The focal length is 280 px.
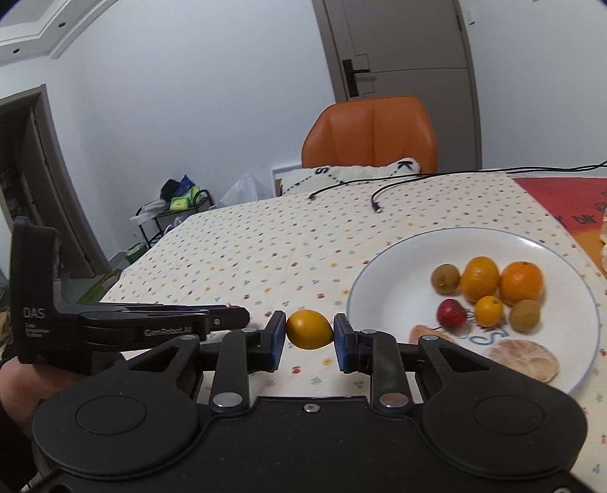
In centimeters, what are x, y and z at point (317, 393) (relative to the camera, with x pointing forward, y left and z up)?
(18.9, -0.4, -10.5)

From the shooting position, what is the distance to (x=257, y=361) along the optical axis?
0.093 meters

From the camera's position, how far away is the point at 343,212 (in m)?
0.453

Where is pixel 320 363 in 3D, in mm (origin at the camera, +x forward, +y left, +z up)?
(214, -7, -90)

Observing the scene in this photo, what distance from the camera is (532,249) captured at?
8.27 inches

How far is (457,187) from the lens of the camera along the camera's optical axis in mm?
437

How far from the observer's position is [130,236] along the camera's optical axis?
229.6 centimetres

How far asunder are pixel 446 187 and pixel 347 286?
0.303m

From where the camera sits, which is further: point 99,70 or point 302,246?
point 99,70

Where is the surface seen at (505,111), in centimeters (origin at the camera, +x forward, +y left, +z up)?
(104.8, -96.9, 69.6)

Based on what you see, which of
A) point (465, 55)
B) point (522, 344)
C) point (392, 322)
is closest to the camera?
point (522, 344)

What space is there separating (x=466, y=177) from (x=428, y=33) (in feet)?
4.570

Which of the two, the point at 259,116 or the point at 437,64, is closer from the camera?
the point at 437,64

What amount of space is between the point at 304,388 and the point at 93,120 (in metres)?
2.730

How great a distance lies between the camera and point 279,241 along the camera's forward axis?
1.355 feet

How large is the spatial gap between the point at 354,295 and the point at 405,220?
7.91 inches

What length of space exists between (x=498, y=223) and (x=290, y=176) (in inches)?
29.84

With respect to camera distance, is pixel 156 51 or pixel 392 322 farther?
pixel 156 51

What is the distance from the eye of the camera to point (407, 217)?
38.5 cm

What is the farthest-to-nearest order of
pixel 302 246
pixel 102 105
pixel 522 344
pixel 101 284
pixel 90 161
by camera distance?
1. pixel 101 284
2. pixel 90 161
3. pixel 102 105
4. pixel 302 246
5. pixel 522 344

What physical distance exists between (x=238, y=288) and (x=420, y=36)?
5.664 feet

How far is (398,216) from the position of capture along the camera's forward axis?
0.400 metres

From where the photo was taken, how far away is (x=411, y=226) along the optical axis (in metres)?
0.364
